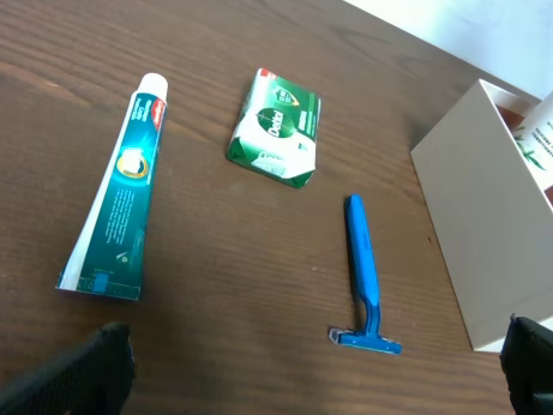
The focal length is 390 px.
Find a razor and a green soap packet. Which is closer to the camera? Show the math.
Razor: at (364, 340), depth ≈ 21.7 cm
Green soap packet: at (274, 140), depth ≈ 25.5 cm
Depths: 21.7 < 25.5
Answer: razor
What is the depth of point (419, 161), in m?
0.362
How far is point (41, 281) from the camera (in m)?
0.171
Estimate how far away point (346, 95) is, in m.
0.388
